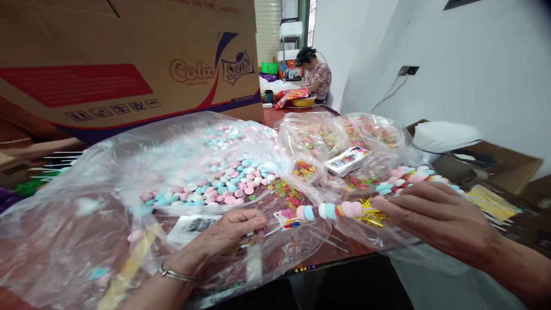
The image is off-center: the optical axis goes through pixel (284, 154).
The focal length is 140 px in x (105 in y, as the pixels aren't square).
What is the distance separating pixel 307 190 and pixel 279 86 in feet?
5.479

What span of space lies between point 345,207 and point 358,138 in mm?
430

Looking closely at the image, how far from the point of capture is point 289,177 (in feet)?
1.190

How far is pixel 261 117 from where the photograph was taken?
0.834 metres

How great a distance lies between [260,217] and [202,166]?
0.856ft

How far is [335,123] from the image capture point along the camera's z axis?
536mm

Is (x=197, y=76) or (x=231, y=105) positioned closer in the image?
(x=197, y=76)

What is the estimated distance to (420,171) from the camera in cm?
35.1

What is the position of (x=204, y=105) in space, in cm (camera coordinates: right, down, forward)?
(-31.9, -26.0, 54.3)

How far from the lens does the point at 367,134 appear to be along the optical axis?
0.486 meters

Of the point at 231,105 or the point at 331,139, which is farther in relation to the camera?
the point at 231,105

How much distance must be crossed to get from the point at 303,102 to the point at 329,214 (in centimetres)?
107.3

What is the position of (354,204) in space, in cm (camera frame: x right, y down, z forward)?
(9.9, 9.3, 18.8)

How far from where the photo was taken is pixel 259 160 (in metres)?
0.407

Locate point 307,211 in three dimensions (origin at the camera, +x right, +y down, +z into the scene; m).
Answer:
(0.036, 0.118, 0.211)

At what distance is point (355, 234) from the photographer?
0.888 ft

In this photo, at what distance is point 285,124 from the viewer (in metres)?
0.470

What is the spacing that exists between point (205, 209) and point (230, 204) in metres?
0.058

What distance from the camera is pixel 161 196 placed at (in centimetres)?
34.5

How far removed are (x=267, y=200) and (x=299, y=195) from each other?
0.086m
